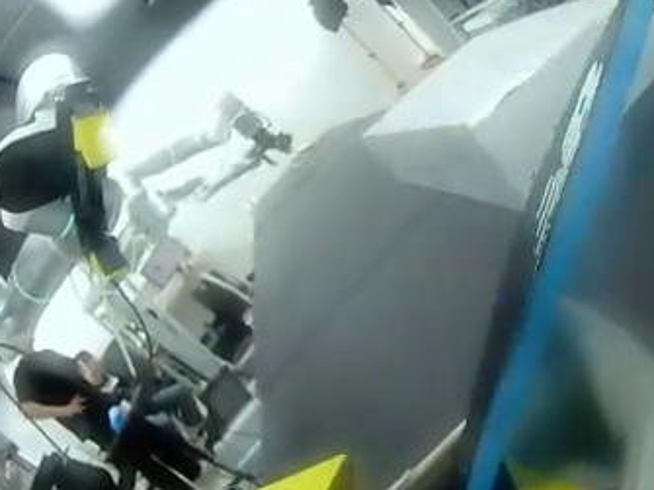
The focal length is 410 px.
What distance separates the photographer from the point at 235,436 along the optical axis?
1783mm

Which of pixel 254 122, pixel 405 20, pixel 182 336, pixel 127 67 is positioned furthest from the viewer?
pixel 405 20

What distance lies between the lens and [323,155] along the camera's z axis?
1.747 metres

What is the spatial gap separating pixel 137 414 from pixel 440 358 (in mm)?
2159

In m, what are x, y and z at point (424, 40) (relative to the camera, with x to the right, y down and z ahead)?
(1.008, -2.488, 4.426)

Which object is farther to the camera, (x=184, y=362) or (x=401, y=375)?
(x=184, y=362)

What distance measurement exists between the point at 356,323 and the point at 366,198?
0.358 metres

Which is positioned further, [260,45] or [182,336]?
[260,45]

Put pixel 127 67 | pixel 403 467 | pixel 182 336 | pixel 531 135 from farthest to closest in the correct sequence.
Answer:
pixel 127 67
pixel 182 336
pixel 531 135
pixel 403 467

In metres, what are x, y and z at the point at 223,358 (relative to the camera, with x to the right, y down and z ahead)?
(-0.646, 0.651, 2.384)

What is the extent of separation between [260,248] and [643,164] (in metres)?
1.163

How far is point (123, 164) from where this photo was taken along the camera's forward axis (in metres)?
1.330

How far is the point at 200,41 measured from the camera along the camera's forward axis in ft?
13.037

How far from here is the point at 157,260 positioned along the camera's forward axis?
169.87 inches

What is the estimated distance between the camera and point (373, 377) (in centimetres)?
35.8

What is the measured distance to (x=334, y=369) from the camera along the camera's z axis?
0.425m

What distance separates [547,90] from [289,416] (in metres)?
0.423

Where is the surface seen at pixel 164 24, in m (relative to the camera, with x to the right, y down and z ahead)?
(-1.894, -2.417, 3.820)

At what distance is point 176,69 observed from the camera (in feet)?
13.055

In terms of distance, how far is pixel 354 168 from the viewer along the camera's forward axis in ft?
3.439

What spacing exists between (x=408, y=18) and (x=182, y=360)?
430.7cm

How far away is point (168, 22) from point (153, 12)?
0.242m
